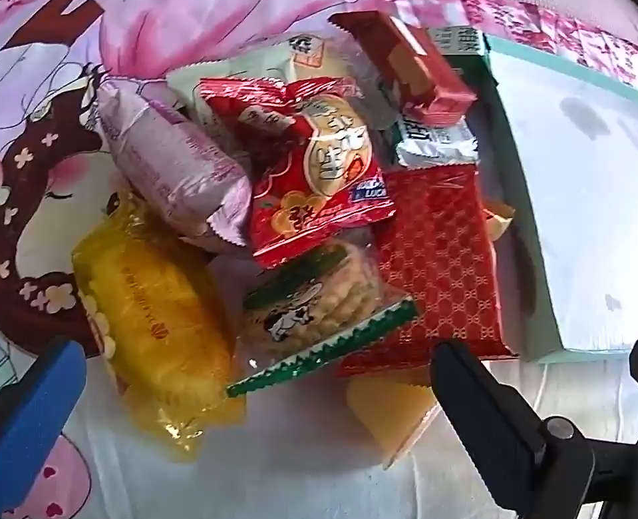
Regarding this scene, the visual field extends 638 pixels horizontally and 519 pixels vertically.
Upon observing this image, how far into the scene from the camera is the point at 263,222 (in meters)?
0.149

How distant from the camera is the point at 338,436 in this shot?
6.65 inches

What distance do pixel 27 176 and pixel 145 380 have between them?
0.532 ft

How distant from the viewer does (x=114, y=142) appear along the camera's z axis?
0.159 meters

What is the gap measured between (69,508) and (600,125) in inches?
17.48

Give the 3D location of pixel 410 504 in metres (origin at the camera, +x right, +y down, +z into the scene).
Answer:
(0.045, 0.110, 0.158)

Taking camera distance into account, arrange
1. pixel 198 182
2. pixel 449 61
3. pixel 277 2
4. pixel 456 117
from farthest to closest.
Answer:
pixel 277 2, pixel 449 61, pixel 456 117, pixel 198 182

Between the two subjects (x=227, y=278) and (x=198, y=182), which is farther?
(x=227, y=278)

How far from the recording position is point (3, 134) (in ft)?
0.657

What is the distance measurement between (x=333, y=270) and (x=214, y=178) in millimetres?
55

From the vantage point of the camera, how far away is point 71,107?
0.217 m

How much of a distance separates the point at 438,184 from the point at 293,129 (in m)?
0.088

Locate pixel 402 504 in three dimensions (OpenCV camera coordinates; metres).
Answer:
(0.041, 0.109, 0.158)

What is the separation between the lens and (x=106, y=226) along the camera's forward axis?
0.475 ft

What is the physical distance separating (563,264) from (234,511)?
0.717 feet

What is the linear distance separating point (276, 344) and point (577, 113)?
316 mm

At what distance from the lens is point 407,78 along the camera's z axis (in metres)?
0.190

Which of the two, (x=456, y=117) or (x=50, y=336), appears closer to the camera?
(x=50, y=336)

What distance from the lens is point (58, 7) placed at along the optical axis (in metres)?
0.256

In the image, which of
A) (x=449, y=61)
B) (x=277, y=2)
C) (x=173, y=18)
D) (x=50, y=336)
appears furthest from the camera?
(x=277, y=2)

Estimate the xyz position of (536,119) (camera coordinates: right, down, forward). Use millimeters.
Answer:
(169, -100, 267)

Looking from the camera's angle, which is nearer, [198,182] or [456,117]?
[198,182]

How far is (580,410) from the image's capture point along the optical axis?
184 millimetres
